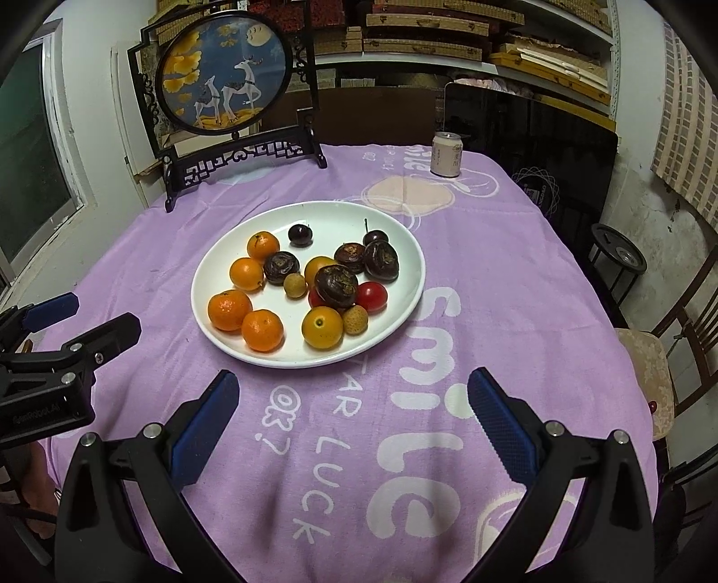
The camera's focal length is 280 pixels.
### If you cropped inward from the right edge of this photo, which would be cut off first, the pale can at (447, 146) or the round dark brown fruit at (335, 284)?
the pale can

### An instruction says 'move ___ from the round dark brown fruit at (335, 284) to reach the pale can at (447, 146)' in the camera's view. Which word would make it wrong, left or right?
left

### Switching sharp focus from the round dark brown fruit at (335, 284) to the pale can at (447, 146), should the focus distance move farther or nearer?
farther

